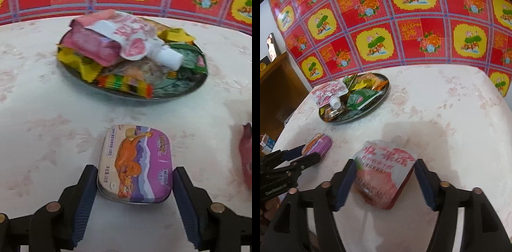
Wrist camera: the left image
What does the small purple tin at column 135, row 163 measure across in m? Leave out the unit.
0.048
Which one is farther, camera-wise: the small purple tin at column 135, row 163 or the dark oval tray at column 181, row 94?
dark oval tray
